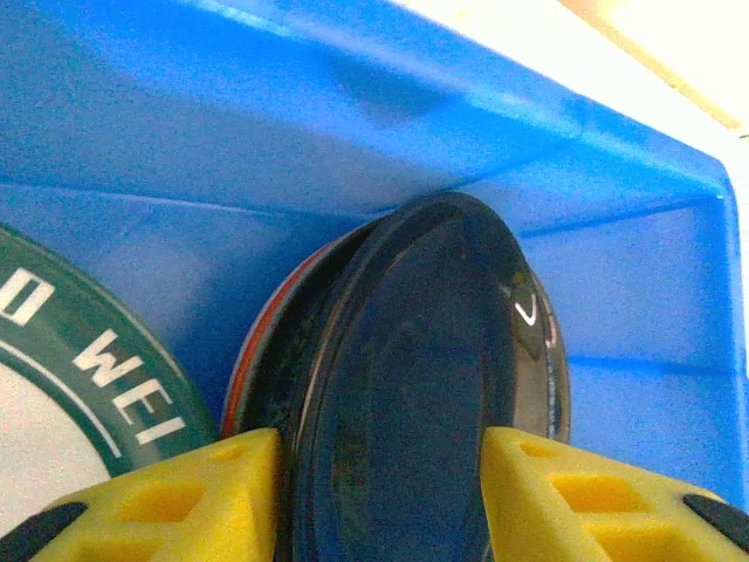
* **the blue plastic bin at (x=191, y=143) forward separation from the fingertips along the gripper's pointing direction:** 2.9 cm.
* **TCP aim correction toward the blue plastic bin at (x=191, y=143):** Left by 4.0 cm; up by 5.6 cm.
